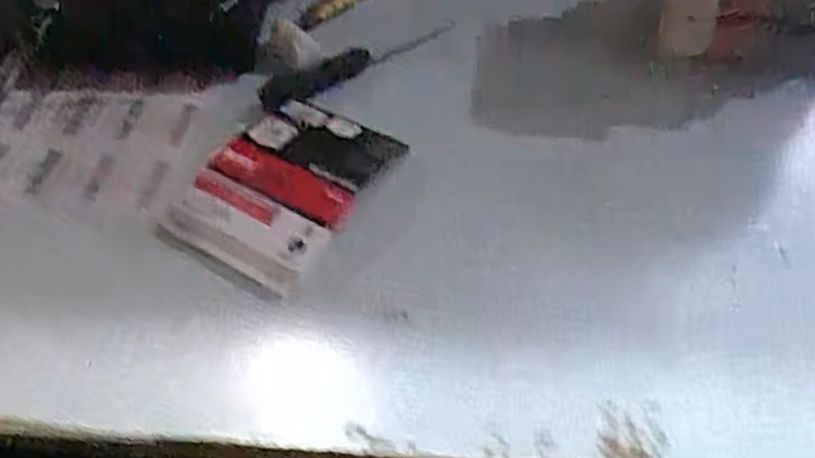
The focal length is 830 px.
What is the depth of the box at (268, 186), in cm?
55.0
